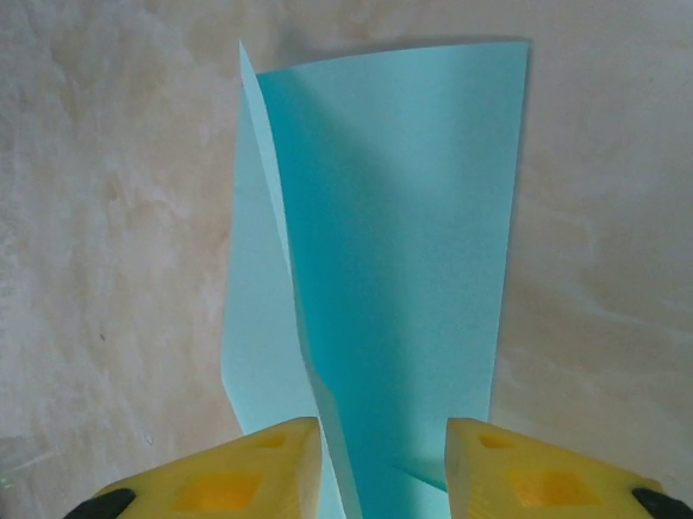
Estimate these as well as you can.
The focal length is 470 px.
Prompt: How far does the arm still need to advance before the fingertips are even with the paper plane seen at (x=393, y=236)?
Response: about 41 millimetres

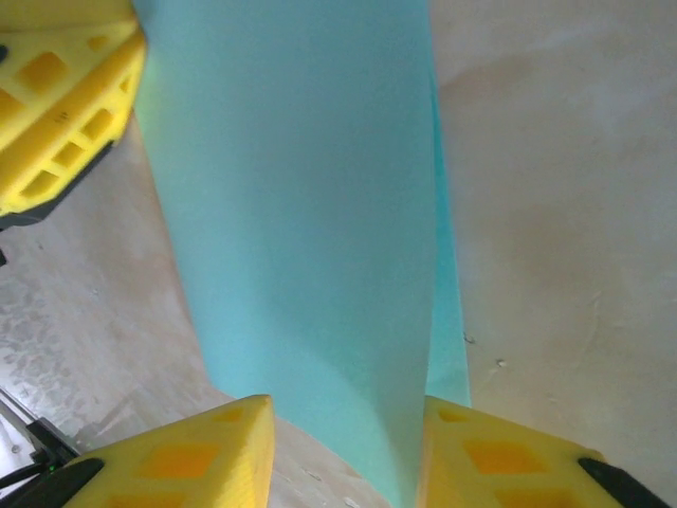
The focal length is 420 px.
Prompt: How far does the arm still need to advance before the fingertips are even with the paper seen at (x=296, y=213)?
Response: about 29 millimetres

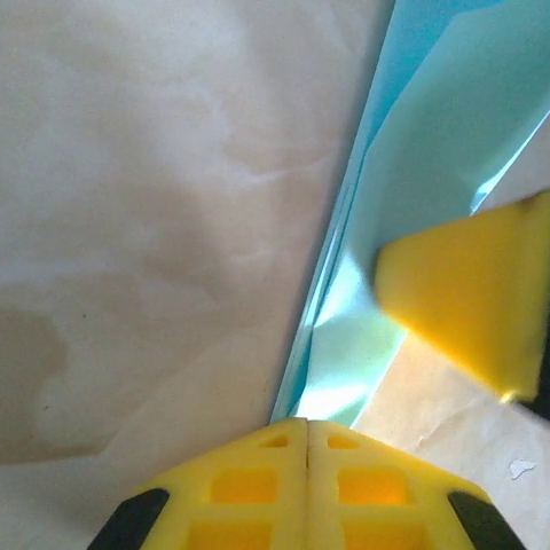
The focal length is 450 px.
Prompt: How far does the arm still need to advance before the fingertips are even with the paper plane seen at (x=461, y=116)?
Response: about 50 millimetres

